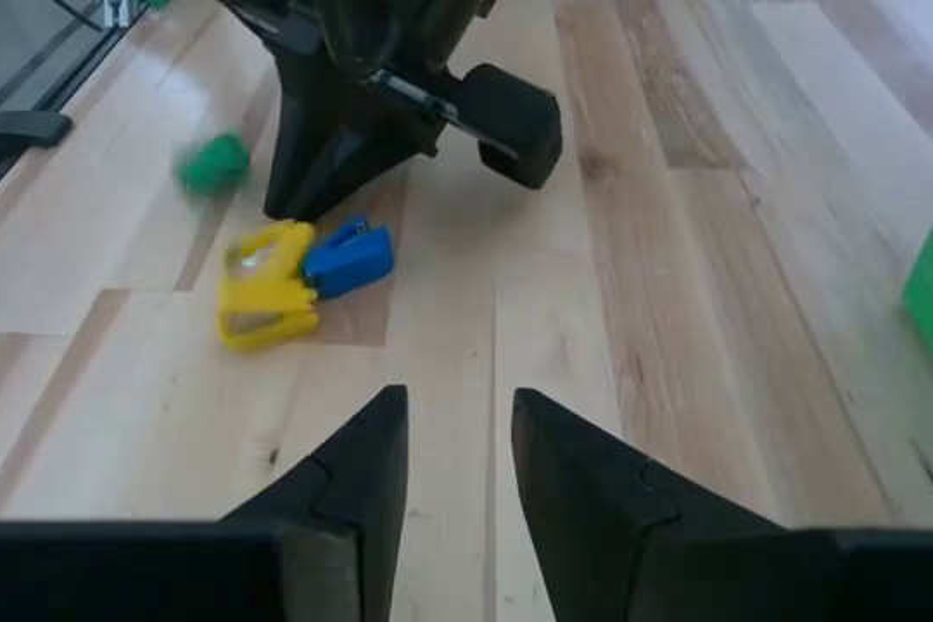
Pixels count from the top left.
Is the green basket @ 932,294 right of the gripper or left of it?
For the green basket @ 932,294, it's right.
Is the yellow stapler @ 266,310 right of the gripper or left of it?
For the yellow stapler @ 266,310, it's left.
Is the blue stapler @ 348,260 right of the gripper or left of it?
For the blue stapler @ 348,260, it's left.
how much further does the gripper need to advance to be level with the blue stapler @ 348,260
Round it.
I'd say 13 cm.
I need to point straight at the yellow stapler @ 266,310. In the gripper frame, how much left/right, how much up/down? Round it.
Go 7 cm left and 2 cm down.
